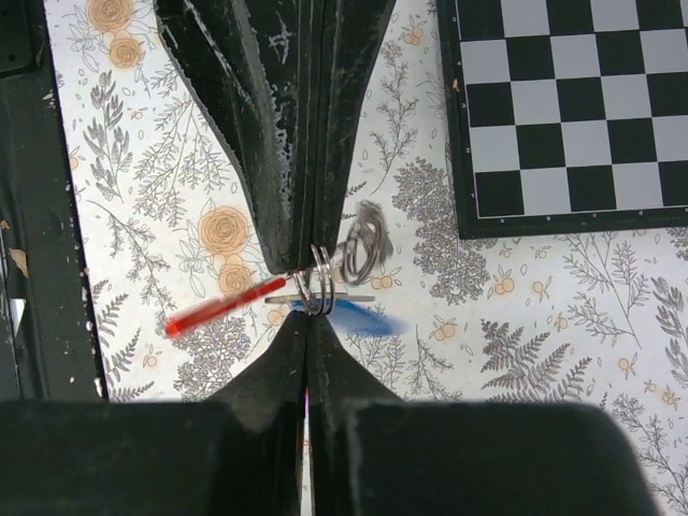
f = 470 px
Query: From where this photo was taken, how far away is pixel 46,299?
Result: 349 mm
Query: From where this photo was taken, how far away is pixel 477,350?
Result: 369 mm
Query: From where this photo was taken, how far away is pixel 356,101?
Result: 98 mm
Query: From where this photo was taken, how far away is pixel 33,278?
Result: 350 mm
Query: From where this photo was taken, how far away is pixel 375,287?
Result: 369 mm
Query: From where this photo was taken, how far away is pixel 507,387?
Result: 367 mm
